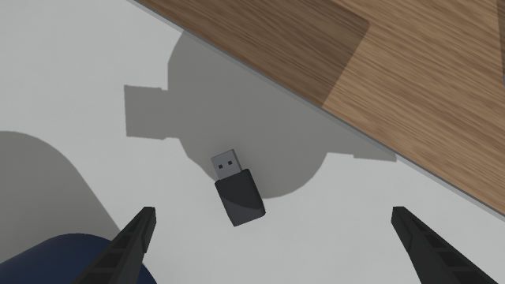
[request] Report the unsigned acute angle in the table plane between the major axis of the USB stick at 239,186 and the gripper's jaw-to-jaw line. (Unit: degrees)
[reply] 67 deg
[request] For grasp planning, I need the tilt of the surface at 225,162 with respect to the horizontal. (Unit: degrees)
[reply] 0 deg
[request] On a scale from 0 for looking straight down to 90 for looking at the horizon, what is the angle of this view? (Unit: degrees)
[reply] 12 deg
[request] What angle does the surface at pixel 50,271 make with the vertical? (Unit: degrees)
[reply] 0 deg
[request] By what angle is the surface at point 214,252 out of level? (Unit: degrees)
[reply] 0 deg
